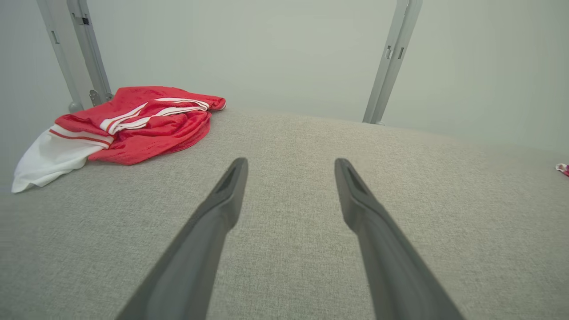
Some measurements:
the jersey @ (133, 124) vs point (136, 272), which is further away jersey @ (133, 124)
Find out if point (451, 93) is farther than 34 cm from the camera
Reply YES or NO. YES
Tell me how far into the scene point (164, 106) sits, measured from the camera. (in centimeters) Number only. 37.9
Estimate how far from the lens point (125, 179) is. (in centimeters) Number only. 26.1
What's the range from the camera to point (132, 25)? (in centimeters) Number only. 69.4
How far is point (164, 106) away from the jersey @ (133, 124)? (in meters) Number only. 0.068
